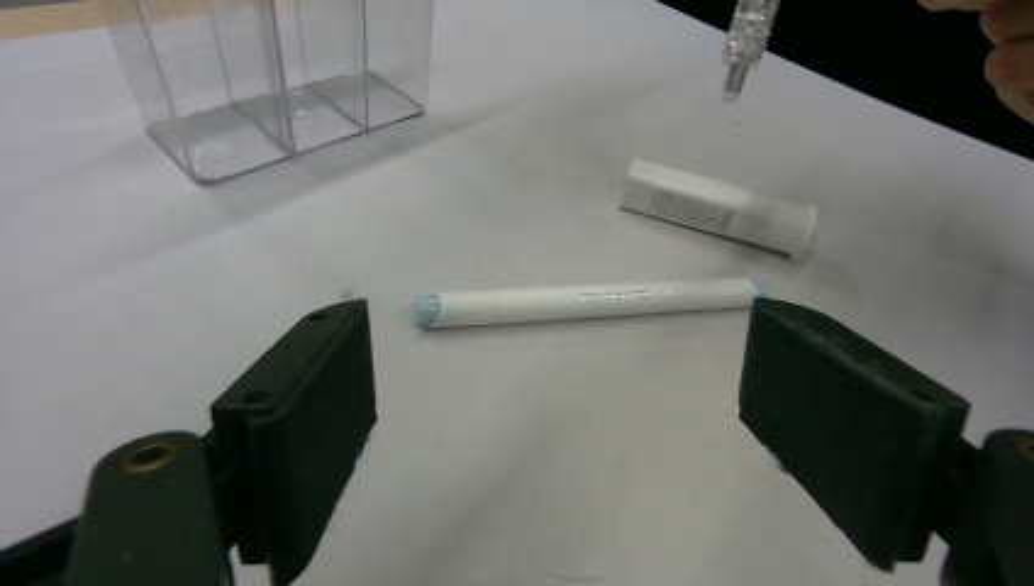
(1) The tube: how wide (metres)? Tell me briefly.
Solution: roughly 0.023 m
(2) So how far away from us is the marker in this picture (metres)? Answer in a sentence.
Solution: I'd say 0.204 m.
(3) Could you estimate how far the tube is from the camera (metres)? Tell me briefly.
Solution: 0.249 m.
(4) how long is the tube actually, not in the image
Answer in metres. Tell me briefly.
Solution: 0.088 m end to end.
